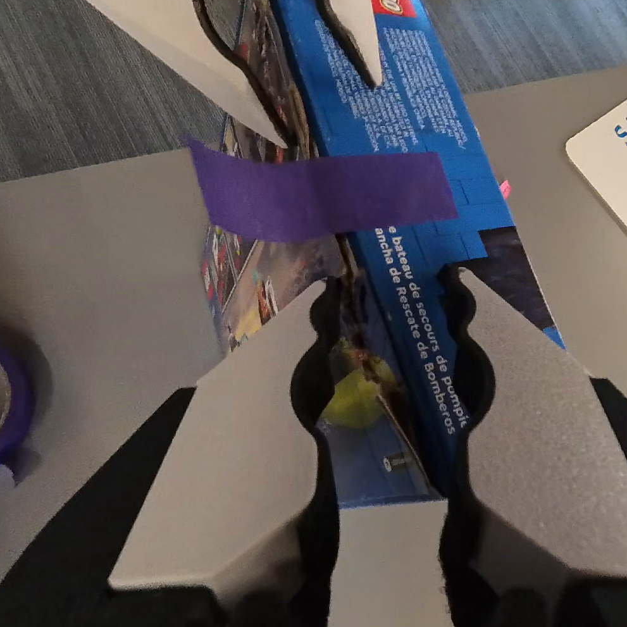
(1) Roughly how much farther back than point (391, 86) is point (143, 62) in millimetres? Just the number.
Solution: 1218
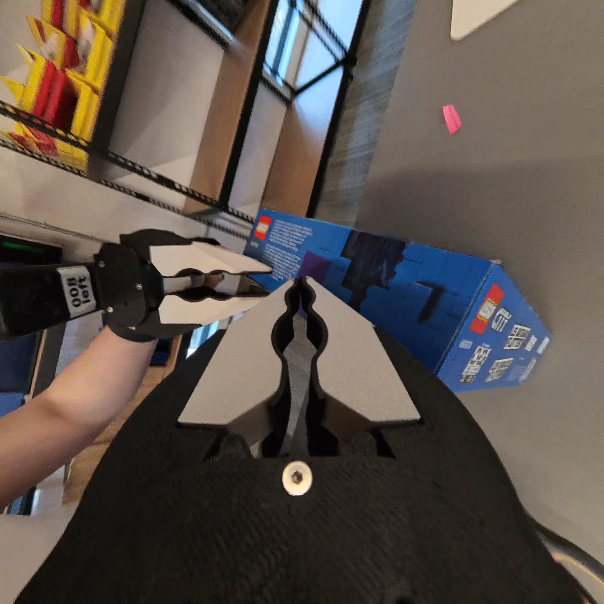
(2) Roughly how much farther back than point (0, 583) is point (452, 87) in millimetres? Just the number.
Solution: 180
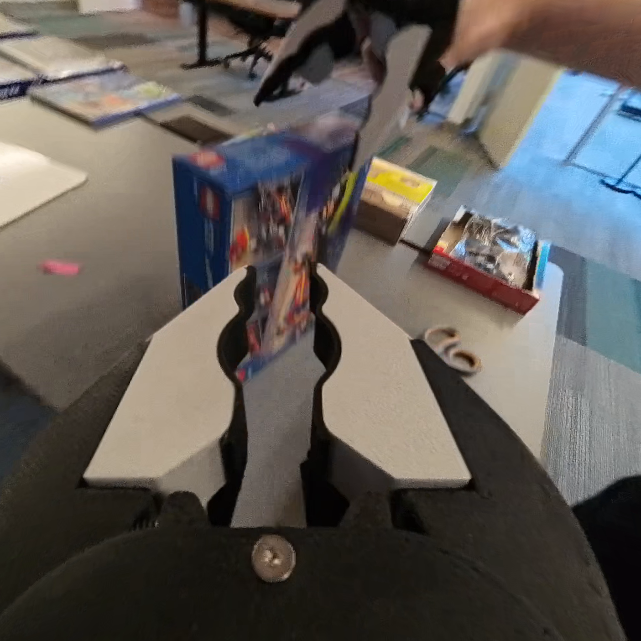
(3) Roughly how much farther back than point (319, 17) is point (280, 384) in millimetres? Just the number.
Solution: 177
